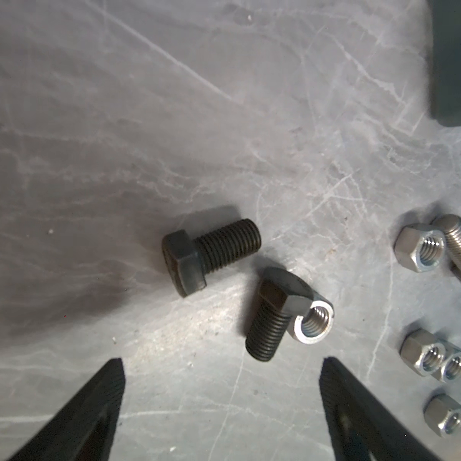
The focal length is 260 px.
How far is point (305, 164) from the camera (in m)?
0.127
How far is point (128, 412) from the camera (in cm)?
12.5
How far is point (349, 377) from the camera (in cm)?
8.5
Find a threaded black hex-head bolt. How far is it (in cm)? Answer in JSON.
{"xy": [193, 258], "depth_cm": 9.5}
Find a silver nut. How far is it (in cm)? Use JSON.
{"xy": [421, 241], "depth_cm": 14.3}
